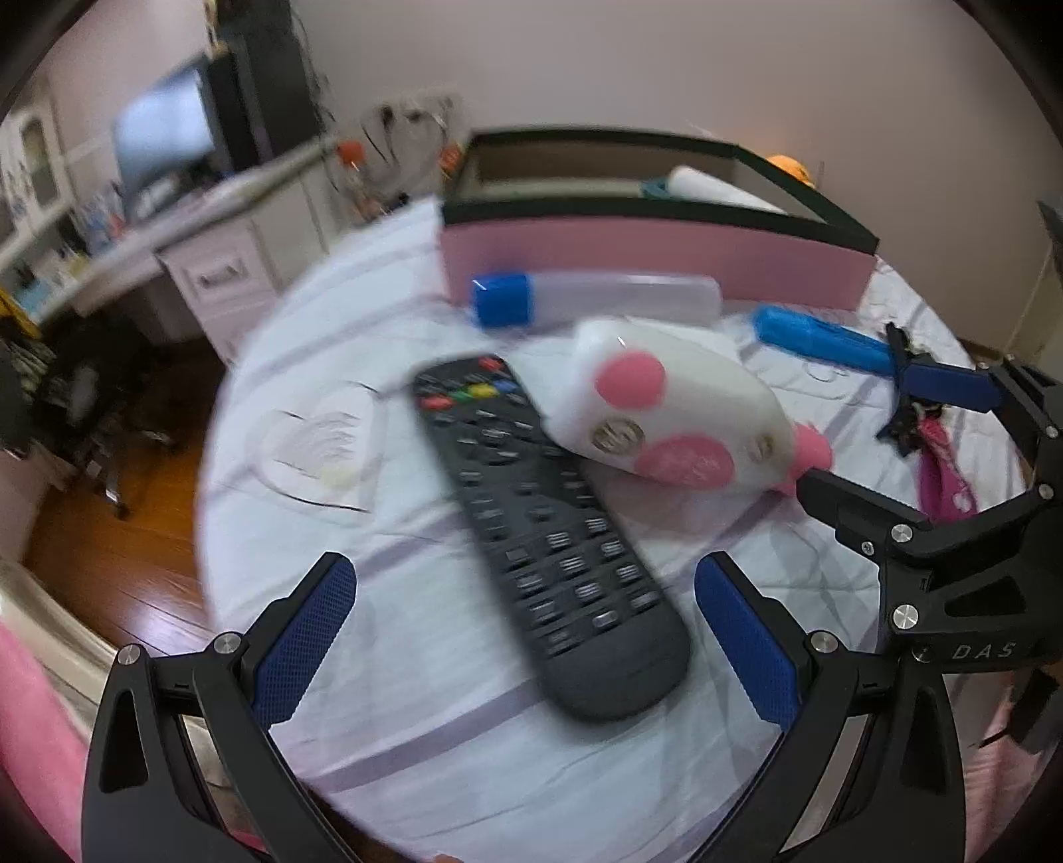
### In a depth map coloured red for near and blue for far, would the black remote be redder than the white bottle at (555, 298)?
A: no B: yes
B

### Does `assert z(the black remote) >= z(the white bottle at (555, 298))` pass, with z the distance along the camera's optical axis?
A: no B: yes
A

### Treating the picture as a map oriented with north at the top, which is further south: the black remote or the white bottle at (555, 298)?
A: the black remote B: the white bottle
A

